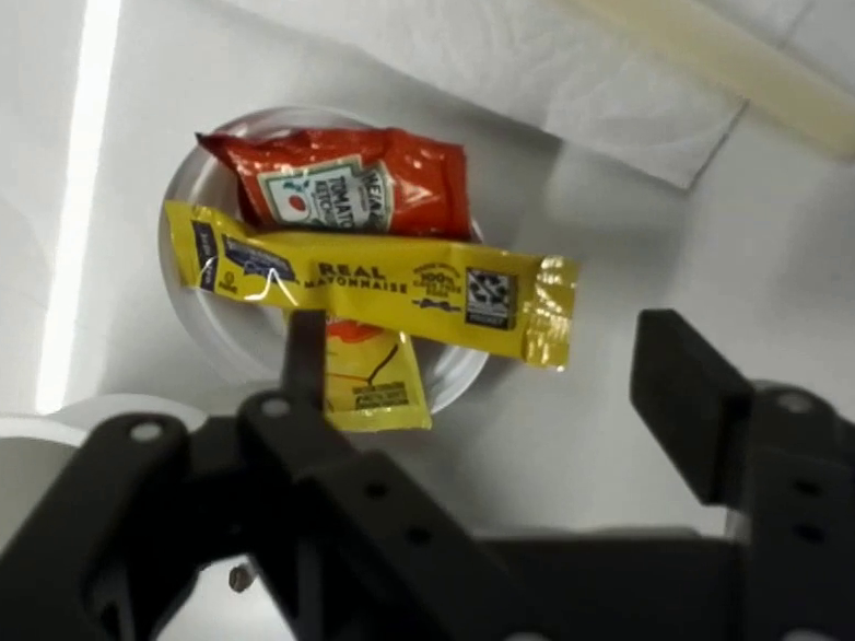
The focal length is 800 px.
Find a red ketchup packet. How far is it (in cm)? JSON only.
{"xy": [330, 179], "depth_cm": 18.7}
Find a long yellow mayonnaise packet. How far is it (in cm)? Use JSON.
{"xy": [467, 294], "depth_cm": 18.4}
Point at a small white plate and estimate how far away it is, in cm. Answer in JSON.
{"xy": [238, 330], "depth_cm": 22.7}
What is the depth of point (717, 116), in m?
0.169
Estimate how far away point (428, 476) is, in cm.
24.4
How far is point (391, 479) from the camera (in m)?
0.097
